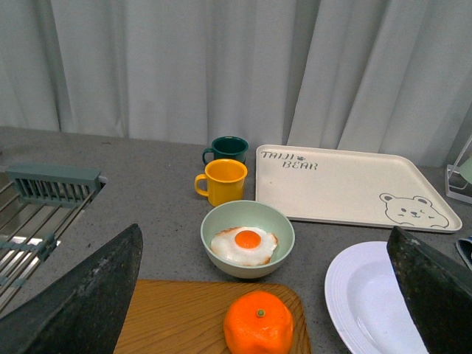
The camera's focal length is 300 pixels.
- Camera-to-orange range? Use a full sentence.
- The orange appears at a camera distance of 11.5 inches.
